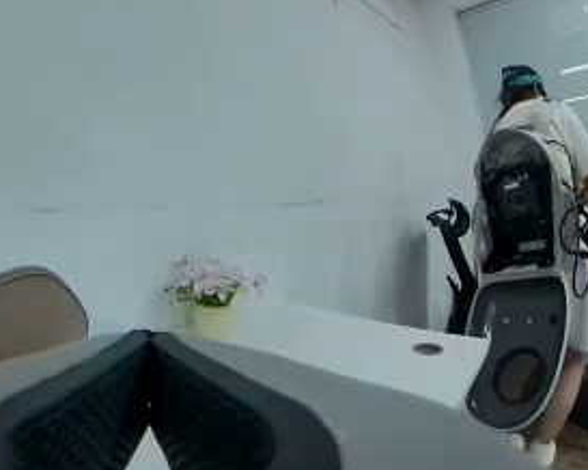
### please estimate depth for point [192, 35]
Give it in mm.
approx. 767 mm

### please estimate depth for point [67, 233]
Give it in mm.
approx. 553 mm

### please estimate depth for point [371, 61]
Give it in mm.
approx. 1554 mm

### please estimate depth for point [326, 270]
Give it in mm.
approx. 1240 mm

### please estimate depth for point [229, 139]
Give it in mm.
approx. 875 mm

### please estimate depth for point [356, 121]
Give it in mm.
approx. 1403 mm

